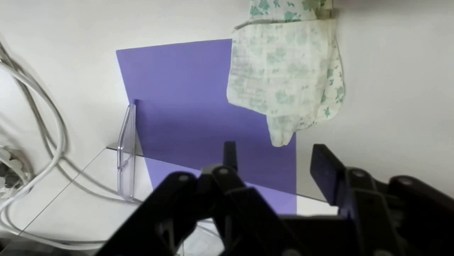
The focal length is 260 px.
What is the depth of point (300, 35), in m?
0.348
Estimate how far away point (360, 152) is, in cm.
41.1
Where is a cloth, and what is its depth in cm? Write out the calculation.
Pixel: (286, 83)
Endpoints: (230, 73), (342, 73)
Apparent span = 342 - 230 = 112 px
Actual span ~ 15.7 cm
Distance from the camera = focal length * actual span / apparent span = 260 * 15.7 / 112 = 36.4 cm
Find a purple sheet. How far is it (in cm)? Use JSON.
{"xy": [175, 74], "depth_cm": 38.8}
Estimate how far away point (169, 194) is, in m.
0.105
